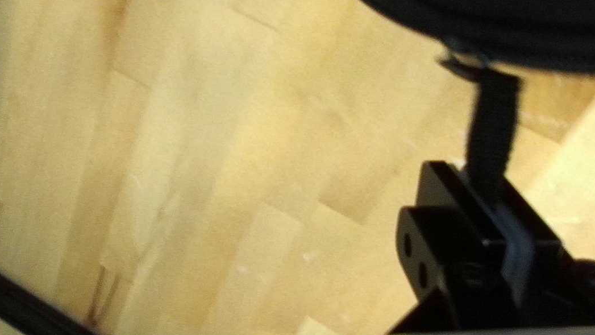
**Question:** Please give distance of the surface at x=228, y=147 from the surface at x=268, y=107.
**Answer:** 0.036 metres

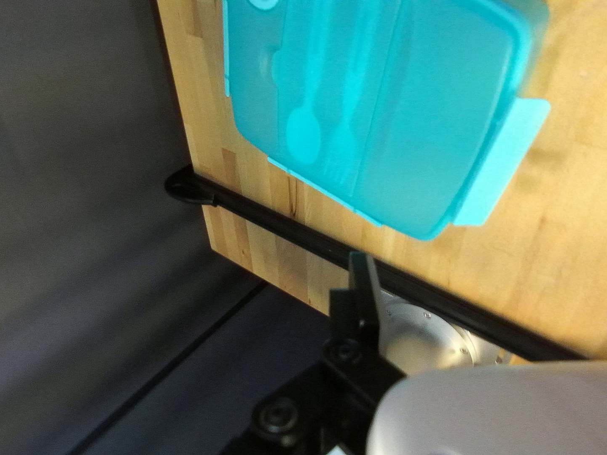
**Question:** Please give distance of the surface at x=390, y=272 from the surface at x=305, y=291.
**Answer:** 0.188 metres

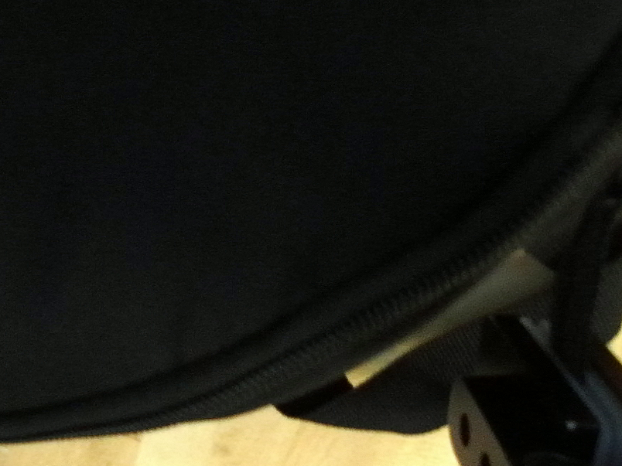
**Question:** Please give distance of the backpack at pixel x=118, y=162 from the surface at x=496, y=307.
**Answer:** 0.084 metres

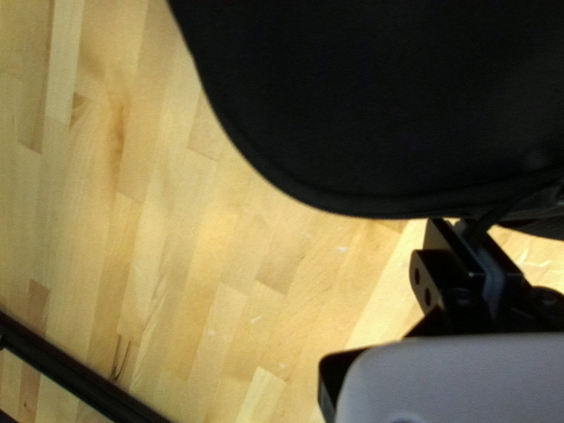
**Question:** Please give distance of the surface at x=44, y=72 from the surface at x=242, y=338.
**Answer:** 0.280 metres

